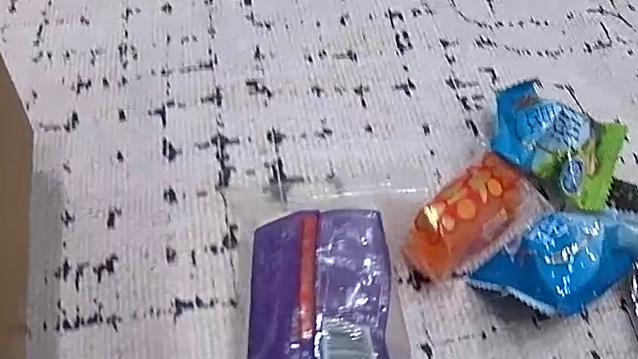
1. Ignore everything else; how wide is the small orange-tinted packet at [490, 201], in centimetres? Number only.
2.7
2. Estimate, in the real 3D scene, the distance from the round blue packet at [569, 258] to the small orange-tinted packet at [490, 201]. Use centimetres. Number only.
3.3
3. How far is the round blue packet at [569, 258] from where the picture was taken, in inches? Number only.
6.9
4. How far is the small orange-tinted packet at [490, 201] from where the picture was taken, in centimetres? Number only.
19.2
